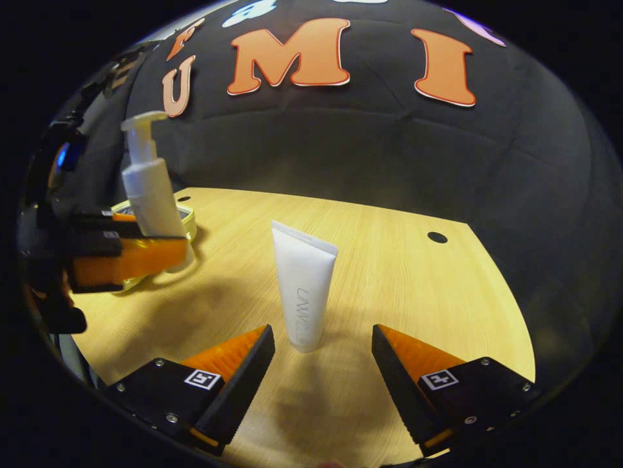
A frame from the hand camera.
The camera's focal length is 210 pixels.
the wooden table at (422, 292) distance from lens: 30.6 cm.
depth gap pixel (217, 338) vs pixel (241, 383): 15.0 cm.
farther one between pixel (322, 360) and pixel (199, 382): Pixel (322, 360).
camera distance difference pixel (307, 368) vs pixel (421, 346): 9.8 cm.
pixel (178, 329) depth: 22.7 cm.
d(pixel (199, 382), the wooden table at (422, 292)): 34.1 cm.
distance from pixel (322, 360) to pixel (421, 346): 15.0 cm.
